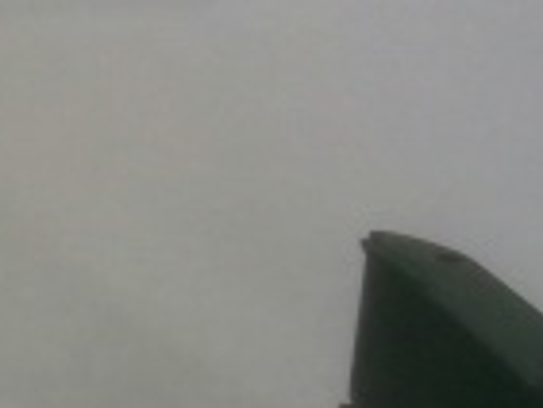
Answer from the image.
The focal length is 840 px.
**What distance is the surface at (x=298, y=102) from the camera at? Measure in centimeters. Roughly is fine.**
In camera coordinates, the surface at (x=298, y=102) has a depth of 22 centimeters.

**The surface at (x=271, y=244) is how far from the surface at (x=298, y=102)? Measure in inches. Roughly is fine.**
The real-world distance between the surface at (x=298, y=102) and the surface at (x=271, y=244) is approximately 2 inches.

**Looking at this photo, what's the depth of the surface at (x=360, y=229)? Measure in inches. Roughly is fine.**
In camera coordinates, the surface at (x=360, y=229) has a depth of 8 inches.

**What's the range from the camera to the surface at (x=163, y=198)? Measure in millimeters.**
Measured from the camera, the surface at (x=163, y=198) is 196 millimeters away.

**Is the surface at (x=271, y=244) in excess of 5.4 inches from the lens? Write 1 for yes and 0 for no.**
1

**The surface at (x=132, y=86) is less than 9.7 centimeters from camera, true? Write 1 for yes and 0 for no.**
0

